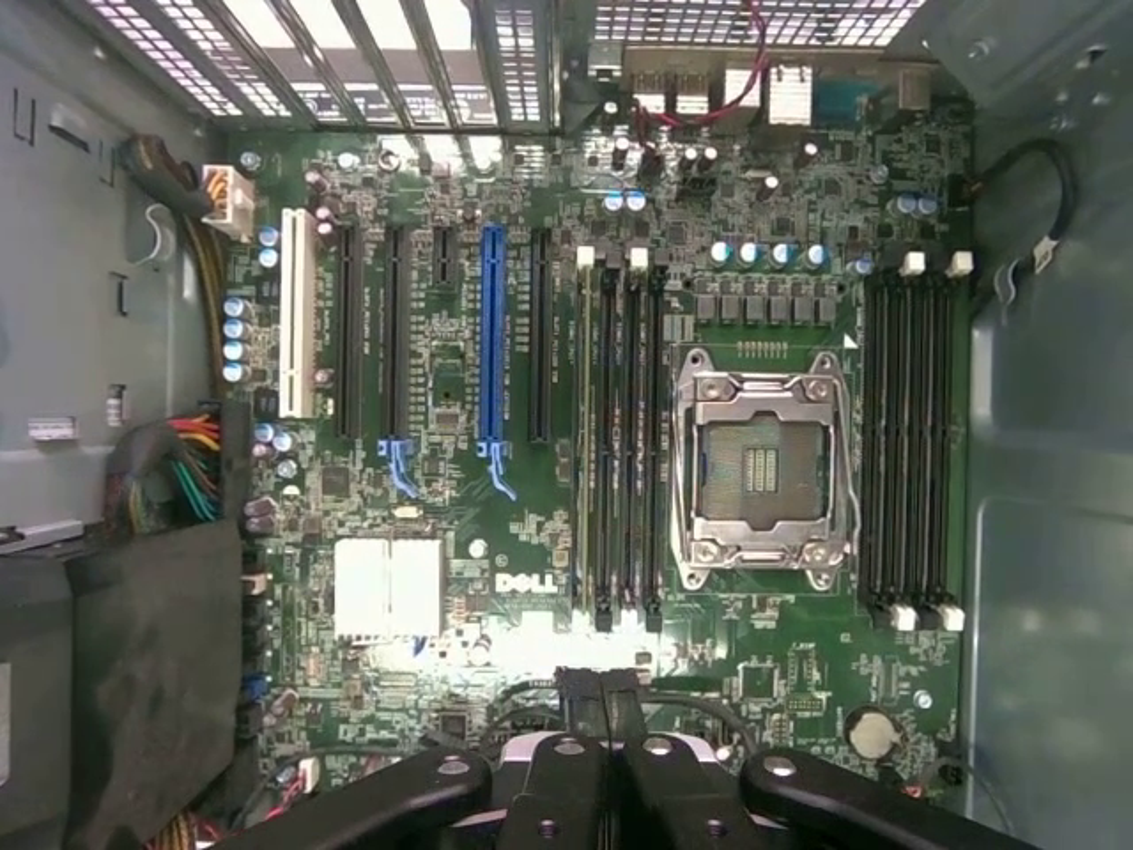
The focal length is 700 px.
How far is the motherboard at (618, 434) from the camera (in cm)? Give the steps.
Physical size: about 30.5 cm
Edge pixels: (257, 429), (965, 440)
Size in the image = sqrt((965 - 257)^2 + (440 - 429)^2) = 708 px
Depth = focal length * physical size / size in the image = 700 * 30.5 / 708 = 30.2 cm
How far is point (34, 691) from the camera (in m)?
0.177
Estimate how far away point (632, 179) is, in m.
0.301
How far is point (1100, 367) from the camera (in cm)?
23.3
